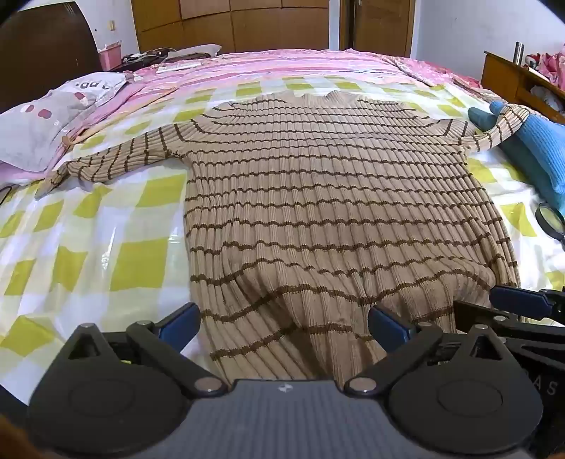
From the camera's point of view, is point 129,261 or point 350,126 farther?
point 350,126

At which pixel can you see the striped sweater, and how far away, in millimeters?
(317, 197), 252 millimeters

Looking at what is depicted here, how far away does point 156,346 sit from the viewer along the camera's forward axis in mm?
75

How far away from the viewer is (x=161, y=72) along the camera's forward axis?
0.897 metres

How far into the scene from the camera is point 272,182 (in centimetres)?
27.1

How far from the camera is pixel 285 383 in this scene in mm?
62

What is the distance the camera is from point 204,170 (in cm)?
28.8

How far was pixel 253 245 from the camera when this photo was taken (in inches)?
8.27

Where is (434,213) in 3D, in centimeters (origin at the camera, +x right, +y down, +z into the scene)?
(15.2, -3.2, 23.4)

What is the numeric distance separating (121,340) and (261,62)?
1.024 m

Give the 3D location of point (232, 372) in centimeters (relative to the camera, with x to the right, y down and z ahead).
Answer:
(-3.4, 8.3, 15.6)

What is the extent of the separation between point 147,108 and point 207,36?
186.1 cm

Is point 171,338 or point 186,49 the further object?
point 186,49

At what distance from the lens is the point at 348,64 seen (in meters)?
0.783

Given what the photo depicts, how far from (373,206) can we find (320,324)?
13.4cm

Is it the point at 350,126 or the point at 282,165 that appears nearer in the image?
the point at 282,165

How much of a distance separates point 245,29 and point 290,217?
7.639ft

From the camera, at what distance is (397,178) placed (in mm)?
279

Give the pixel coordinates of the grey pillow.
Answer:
(46, 119)
